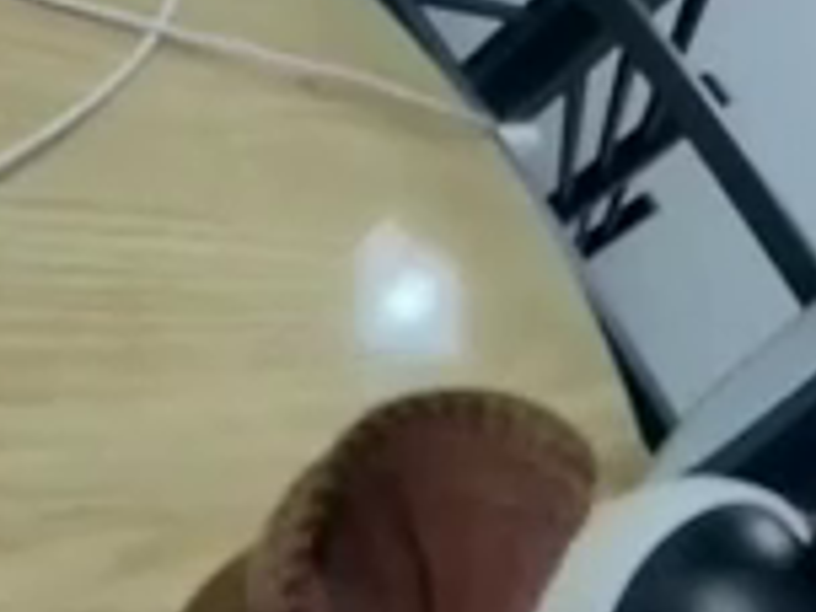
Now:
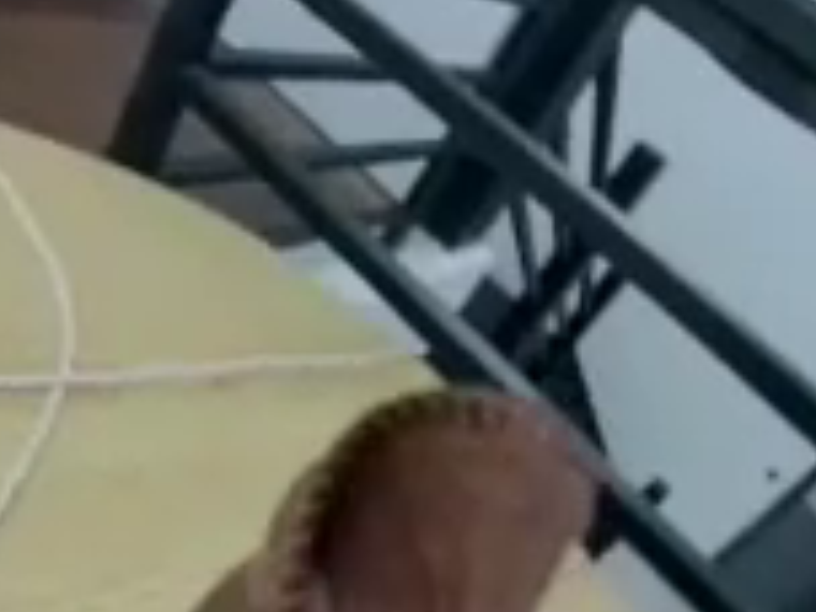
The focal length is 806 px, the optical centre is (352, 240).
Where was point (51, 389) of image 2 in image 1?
[146, 32]
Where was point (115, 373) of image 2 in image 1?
[208, 42]
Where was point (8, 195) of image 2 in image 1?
out of view
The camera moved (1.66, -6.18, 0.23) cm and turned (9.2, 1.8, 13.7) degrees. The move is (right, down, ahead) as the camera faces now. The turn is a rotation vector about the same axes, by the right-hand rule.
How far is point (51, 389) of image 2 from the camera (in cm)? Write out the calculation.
Same point in image 1: (146, 32)
Lens distortion: too large to triangulate
Estimated depth ~ 27.7 cm
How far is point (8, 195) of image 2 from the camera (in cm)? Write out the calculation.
Same point in image 1: out of view, so can't triangulate
Estimated depth ~ 34.7 cm
